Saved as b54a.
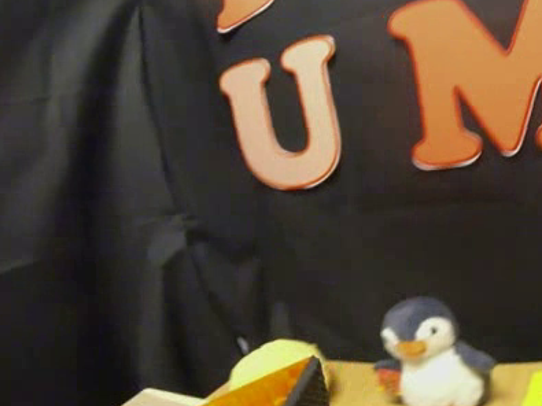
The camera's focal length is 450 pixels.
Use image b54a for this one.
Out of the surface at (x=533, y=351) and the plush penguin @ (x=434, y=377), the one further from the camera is the surface at (x=533, y=351).
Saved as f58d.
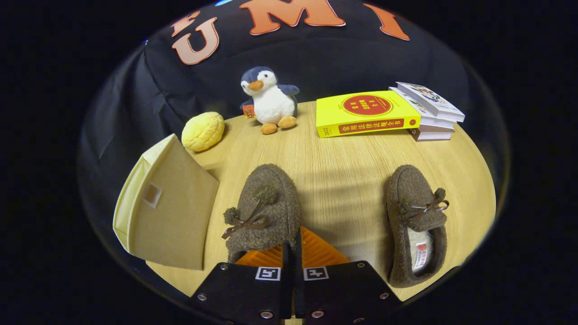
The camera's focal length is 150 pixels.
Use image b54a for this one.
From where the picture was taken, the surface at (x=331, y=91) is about 34 inches away.
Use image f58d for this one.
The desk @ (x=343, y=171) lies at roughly 11 inches from the camera.
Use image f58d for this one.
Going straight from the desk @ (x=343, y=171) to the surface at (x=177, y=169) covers 12 inches.
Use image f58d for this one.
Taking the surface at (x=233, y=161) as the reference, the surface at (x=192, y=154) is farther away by 4 inches.
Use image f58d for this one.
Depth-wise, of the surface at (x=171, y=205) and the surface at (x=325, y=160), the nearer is the surface at (x=171, y=205).
